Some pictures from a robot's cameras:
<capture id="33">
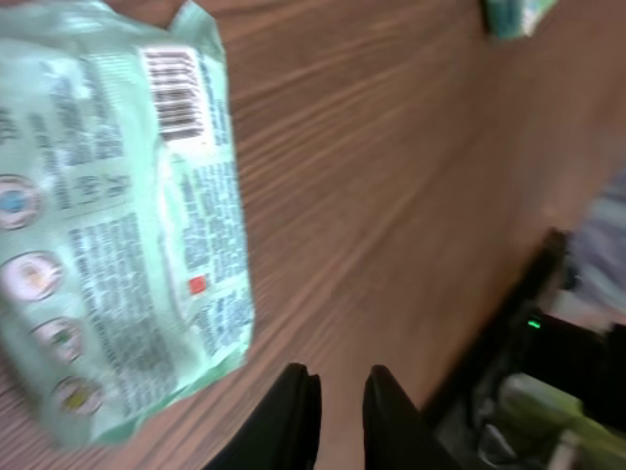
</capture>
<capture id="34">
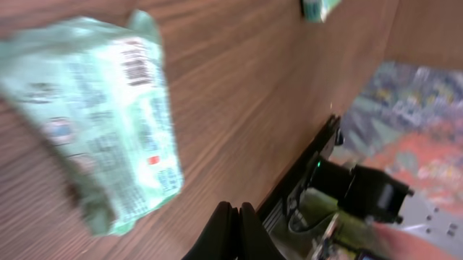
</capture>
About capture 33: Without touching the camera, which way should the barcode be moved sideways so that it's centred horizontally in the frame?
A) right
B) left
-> A
